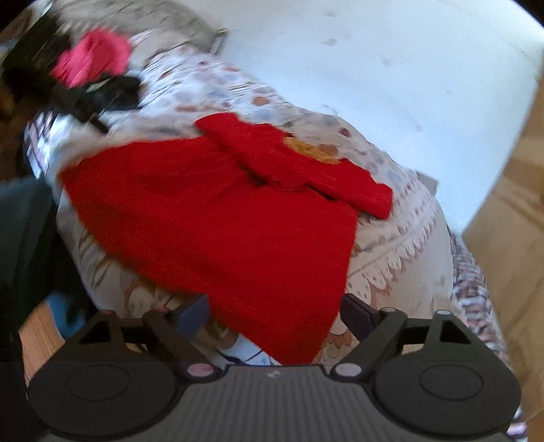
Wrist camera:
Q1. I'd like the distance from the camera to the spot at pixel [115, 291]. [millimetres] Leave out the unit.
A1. 201

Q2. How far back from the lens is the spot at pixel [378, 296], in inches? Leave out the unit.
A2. 9.8

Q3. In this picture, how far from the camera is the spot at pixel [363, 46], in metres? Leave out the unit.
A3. 1.202

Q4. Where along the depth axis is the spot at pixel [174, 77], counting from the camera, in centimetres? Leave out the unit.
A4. 69.8

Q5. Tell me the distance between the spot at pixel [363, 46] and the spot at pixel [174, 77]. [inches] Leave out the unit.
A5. 48.9

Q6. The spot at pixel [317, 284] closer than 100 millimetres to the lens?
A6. no

